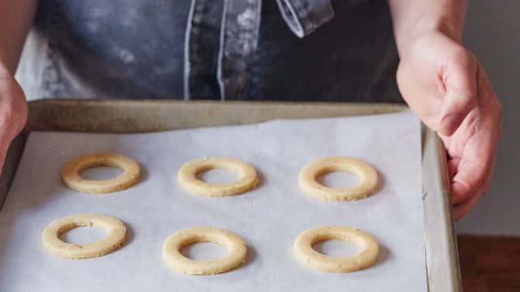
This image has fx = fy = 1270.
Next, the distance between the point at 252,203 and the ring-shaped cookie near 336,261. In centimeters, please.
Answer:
Around 10.0 cm, point to point.
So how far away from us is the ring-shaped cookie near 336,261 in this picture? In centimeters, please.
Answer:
Roughly 86.4 cm from the viewpoint.
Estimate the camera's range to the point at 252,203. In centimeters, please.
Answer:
The camera is 94.0 cm from the point at 252,203.
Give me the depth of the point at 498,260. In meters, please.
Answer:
Its depth is about 0.990 m.
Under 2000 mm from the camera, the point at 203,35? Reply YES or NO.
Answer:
YES
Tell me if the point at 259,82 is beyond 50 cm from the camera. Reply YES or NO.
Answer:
YES
